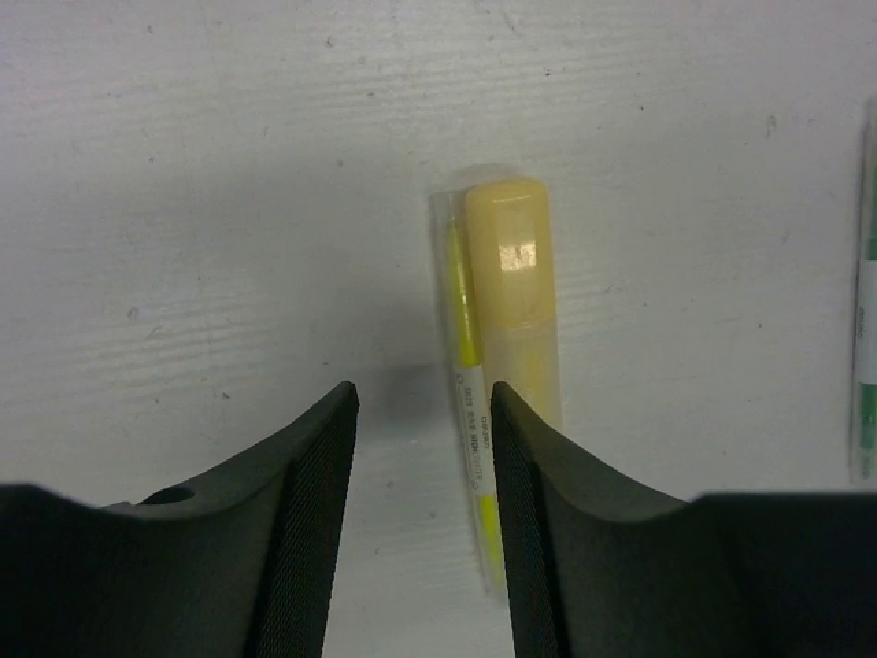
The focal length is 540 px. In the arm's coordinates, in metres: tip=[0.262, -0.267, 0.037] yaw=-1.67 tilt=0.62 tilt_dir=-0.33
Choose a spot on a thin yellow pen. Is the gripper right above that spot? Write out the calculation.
Thin yellow pen: pixel (466, 359)
Spot straight below the gripper: (407, 389)
Gap right in the picture ~ 0.017 m
Gap up in the picture ~ 0.013 m
Picture right, in the arm's axes = (cos(yaw), sin(yaw)) = (cos(-1.67), sin(-1.67)) = (-0.099, -0.995)
Picture up, in the arm's axes = (-sin(yaw), cos(yaw)) = (0.995, -0.099)
Move = gap right * picture right + gap up * picture up = 0.017 * (-0.099, -0.995) + 0.013 * (0.995, -0.099) = (0.011, -0.018) m
Target = tip + move = (0.262, -0.267) + (0.011, -0.018) = (0.273, -0.285) m
Distance to move = sqrt(0.011**2 + (-0.018)**2) = 0.021 m
Lined up (within 0.02 m)? 0.021 >= 0.02, so no
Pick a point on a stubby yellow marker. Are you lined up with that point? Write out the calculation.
Stubby yellow marker: pixel (510, 294)
Spot straight below the gripper: (407, 389)
Gap right in the picture ~ 0.029 m
Gap up in the picture ~ 0.034 m
Picture right, in the arm's axes = (cos(yaw), sin(yaw)) = (cos(-1.67), sin(-1.67)) = (-0.099, -0.995)
Picture up, in the arm's axes = (-sin(yaw), cos(yaw)) = (0.995, -0.099)
Move = gap right * picture right + gap up * picture up = 0.029 * (-0.099, -0.995) + 0.034 * (0.995, -0.099) = (0.031, -0.032) m
Target = tip + move = (0.262, -0.267) + (0.031, -0.032) = (0.293, -0.299) m
Distance to move = sqrt(0.031**2 + (-0.032)**2) = 0.045 m
Lined up (within 0.02 m)? 0.045 >= 0.02, so no
